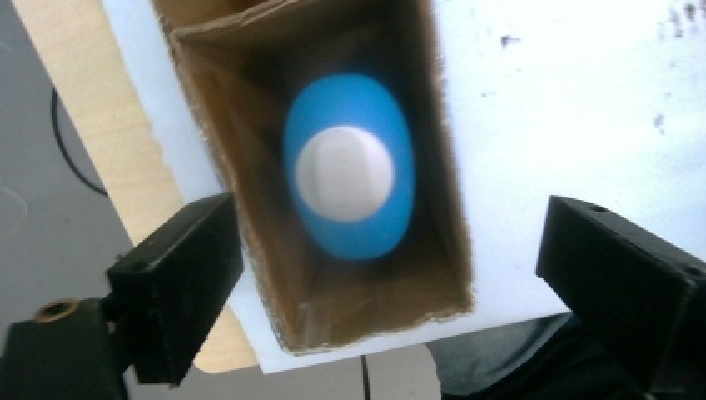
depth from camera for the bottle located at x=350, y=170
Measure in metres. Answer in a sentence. The bottle located at x=350, y=170 is at a depth of 0.121 metres.
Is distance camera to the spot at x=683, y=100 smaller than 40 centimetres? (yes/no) yes
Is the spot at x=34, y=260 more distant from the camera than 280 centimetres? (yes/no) no
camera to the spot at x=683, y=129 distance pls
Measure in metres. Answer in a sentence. From where the picture was taken, the spot at x=683, y=129 is about 0.294 metres away.
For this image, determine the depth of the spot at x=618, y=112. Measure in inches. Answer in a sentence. In this image, the depth of the spot at x=618, y=112 is roughly 11.5 inches.
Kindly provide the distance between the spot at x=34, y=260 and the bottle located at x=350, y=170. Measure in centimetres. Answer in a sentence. From the spot at x=34, y=260 to the bottle located at x=350, y=170 it is 146.5 centimetres.
